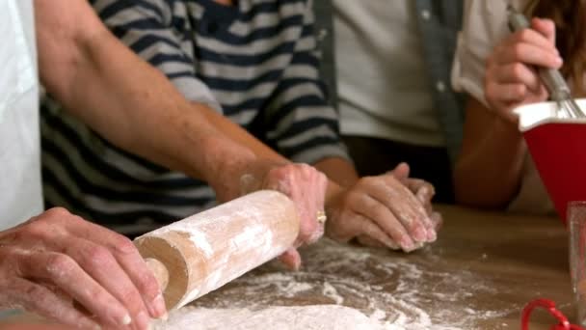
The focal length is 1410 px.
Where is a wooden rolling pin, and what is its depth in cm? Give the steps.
Position in the image: (218, 244)
Endpoints: (154, 273), (295, 209)
Apparent span = √((295 − 154)² + (273 − 209)²) = 155 px
Real span ≈ 16.9 cm
Distance = focal length × real span / apparent span = 1410 × 16.9 / 155 = 153.7 cm
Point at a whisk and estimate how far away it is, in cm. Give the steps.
Position in the image: (548, 74)
Endpoints: (508, 5), (574, 117)
Apparent span = √((574 − 508)² + (117 − 5)²) = 130 px
Real span ≈ 17.0 cm
Distance = focal length × real span / apparent span = 1410 × 17.0 / 130 = 184.4 cm
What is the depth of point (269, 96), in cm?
221.9
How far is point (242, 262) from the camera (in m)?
1.581
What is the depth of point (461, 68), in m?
2.156
